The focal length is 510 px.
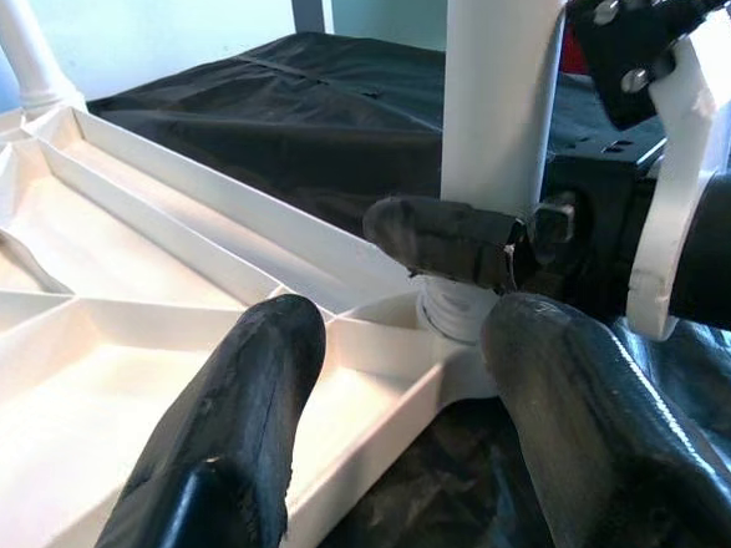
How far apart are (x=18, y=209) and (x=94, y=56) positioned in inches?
10.50

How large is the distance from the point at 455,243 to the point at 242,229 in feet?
0.565

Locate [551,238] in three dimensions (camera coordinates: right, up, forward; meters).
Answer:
(0.054, 0.010, 0.149)

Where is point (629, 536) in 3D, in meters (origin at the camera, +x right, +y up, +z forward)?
(0.031, -0.031, 0.059)

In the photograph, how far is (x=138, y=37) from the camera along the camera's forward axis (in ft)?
1.763

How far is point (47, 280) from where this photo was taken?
0.253 metres

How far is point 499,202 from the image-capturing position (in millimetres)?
166

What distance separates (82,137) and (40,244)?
0.157 meters

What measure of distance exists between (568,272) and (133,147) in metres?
0.322

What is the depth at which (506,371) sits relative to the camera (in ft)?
0.300

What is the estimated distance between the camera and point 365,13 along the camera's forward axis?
0.804 meters

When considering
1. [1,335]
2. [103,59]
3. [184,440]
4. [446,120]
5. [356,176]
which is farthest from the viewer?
[103,59]

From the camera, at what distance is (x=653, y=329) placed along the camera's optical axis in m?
0.143

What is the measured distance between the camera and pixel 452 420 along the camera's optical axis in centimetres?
19.6

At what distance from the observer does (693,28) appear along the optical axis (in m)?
0.119

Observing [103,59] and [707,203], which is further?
[103,59]

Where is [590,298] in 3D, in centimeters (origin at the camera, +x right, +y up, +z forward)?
(6.9, -0.8, 15.5)

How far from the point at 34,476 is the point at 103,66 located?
47.1cm

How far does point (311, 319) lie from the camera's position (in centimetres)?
9.5

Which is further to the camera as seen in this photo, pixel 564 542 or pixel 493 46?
pixel 493 46

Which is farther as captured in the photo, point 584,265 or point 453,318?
point 453,318

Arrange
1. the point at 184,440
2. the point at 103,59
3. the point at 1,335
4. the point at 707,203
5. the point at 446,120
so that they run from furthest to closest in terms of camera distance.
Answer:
the point at 103,59 → the point at 1,335 → the point at 446,120 → the point at 707,203 → the point at 184,440
